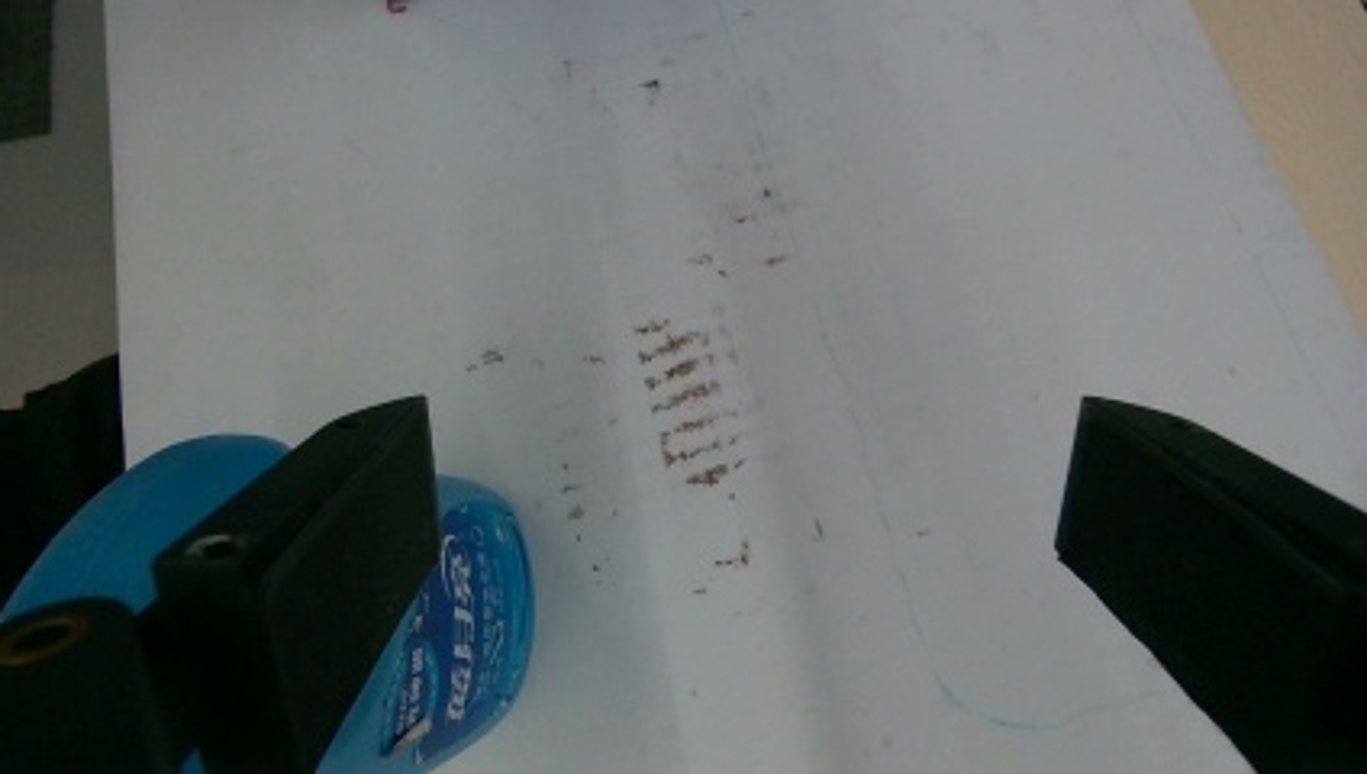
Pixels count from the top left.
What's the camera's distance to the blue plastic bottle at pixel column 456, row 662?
0.198 m
